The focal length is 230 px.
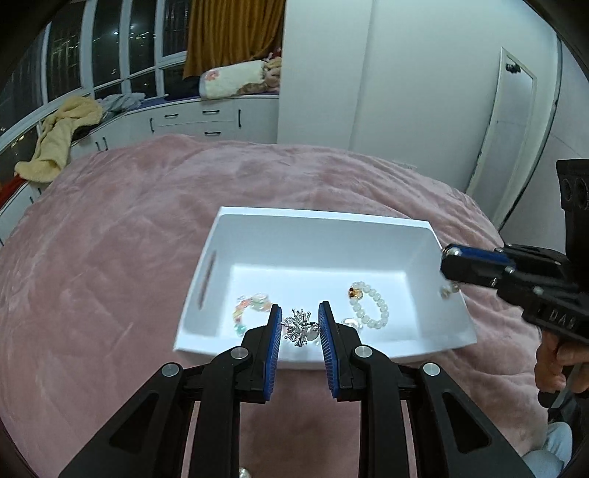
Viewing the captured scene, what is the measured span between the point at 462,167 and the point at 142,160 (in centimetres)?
162.5

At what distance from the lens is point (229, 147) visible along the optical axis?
61.7cm

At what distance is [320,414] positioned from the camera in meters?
0.203

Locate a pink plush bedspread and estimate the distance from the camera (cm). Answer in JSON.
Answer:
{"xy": [110, 257], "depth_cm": 29.1}

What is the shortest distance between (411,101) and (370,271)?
1100 millimetres

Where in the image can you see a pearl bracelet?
(370, 307)

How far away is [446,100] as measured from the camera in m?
0.814

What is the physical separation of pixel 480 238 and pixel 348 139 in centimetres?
88.7

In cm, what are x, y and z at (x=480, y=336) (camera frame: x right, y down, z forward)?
(28.8, 13.0, 24.9)

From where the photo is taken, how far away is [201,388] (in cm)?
6.3

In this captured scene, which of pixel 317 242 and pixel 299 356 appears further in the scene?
pixel 317 242

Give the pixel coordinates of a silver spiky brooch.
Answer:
(299, 327)

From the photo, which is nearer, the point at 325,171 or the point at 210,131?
the point at 325,171

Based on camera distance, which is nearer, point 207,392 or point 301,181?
point 207,392

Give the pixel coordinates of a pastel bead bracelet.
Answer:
[248,309]

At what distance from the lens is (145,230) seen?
13.57 inches

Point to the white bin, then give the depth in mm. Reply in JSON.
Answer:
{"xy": [324, 217], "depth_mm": 275}

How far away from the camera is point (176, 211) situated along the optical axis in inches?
15.33

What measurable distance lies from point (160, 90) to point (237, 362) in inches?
105.45

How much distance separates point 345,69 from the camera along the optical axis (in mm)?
768

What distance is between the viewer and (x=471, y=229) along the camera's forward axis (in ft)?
1.288

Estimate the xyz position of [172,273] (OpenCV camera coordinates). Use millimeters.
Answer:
(-189, 31, 306)

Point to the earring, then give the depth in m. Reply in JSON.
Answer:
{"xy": [449, 290], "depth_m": 0.137}
